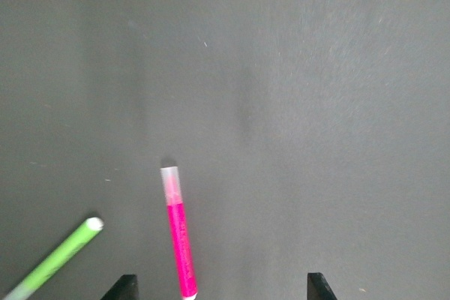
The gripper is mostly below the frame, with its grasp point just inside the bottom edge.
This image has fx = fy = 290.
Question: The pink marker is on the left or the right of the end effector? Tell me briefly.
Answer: Left.

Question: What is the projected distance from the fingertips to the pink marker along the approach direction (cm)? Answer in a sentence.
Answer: It's 11.6 cm.

